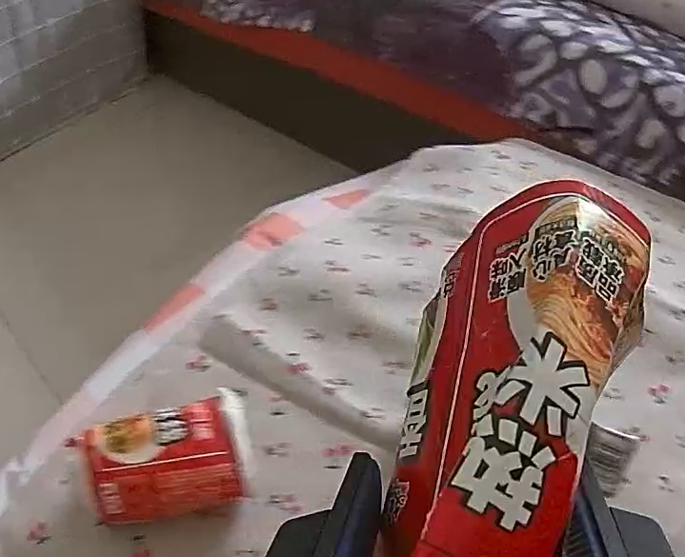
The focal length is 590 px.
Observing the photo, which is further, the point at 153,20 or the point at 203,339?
the point at 153,20

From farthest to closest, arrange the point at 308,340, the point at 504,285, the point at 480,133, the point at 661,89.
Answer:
the point at 480,133 → the point at 661,89 → the point at 308,340 → the point at 504,285

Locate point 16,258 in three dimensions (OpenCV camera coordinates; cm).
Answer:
(-54.8, -4.3, 87.1)

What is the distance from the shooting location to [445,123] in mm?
726

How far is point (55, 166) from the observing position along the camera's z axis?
1056 mm

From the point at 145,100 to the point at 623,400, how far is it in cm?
117.7

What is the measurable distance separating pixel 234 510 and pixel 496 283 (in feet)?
0.81

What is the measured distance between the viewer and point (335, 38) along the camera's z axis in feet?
2.62

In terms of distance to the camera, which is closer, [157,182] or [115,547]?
[115,547]

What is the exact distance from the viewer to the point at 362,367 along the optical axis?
36.8cm

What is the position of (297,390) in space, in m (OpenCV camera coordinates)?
(-0.028, 0.068, 0.355)

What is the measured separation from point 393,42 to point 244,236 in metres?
0.40

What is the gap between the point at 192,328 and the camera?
15.51 inches

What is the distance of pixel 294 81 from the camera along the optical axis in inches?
37.40

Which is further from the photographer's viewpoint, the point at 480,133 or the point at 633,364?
the point at 480,133

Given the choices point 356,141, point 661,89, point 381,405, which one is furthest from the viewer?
point 356,141

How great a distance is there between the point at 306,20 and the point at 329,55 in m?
0.07

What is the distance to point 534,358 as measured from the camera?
98 mm

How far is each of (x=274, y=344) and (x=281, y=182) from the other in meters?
0.65

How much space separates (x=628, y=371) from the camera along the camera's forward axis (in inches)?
14.10

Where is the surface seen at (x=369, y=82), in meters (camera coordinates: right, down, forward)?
(0.029, -0.274, 0.794)

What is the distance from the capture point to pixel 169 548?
0.29 meters

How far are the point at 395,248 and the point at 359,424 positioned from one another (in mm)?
158
